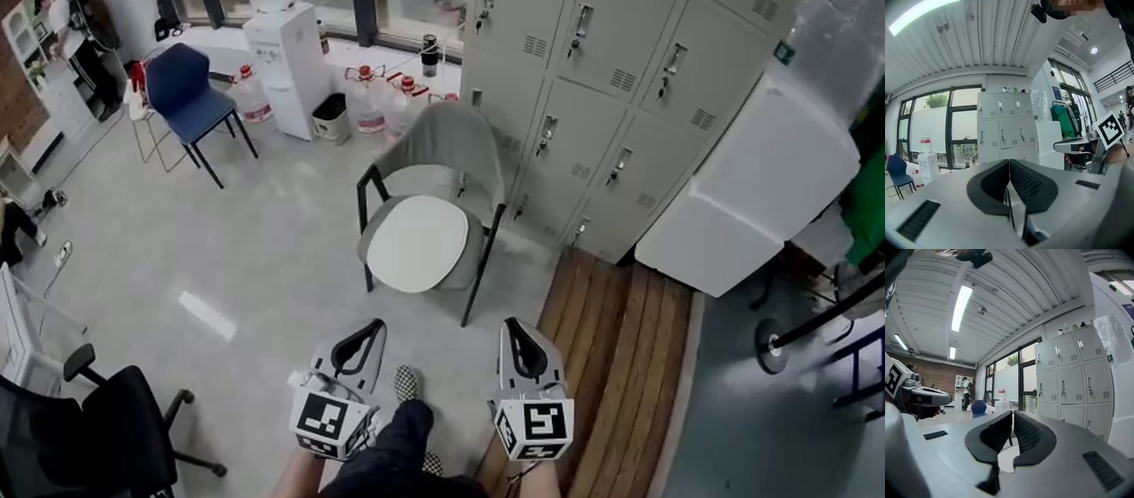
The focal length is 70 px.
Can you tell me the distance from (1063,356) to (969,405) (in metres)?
2.99

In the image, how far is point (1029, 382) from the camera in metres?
2.03

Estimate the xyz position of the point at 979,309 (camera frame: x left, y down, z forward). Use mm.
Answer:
(607, -1268, 1136)

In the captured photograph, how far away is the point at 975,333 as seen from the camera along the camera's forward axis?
2.25 meters

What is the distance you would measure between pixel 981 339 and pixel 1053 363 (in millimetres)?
2639

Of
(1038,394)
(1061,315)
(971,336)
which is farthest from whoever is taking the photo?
(971,336)

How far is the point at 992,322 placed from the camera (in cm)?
187.3

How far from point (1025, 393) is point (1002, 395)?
0.67m

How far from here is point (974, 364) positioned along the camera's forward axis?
478.2 cm

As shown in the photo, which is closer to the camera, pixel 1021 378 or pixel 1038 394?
pixel 1038 394

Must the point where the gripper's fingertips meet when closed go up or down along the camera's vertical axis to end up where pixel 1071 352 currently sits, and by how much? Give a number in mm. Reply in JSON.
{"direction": "up", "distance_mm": 317}

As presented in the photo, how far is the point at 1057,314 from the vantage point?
4.087ft

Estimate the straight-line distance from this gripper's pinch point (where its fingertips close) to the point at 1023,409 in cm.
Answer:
228.2

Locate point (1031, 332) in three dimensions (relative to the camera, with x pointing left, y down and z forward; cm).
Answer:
(-60.1, -117.9, 185.8)

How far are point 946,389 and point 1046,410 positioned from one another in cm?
490.3

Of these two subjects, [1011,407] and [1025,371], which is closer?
[1025,371]

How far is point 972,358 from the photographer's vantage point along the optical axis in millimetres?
4084

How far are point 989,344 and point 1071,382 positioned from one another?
2993 mm

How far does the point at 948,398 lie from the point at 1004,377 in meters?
2.87

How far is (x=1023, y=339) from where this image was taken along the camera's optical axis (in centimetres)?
213.4

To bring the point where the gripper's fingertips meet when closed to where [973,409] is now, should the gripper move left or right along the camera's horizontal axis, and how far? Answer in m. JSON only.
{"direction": "left", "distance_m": 1.071}

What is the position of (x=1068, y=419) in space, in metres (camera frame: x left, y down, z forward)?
(-0.667, 0.531, 0.612)

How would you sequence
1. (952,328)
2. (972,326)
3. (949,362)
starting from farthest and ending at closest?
(949,362)
(972,326)
(952,328)

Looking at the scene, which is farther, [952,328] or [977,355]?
[977,355]

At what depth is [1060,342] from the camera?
831 mm

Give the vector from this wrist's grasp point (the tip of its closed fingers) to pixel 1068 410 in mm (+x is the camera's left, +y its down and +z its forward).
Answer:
(-671, 366, 530)

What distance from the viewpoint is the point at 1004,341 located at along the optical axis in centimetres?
257.9
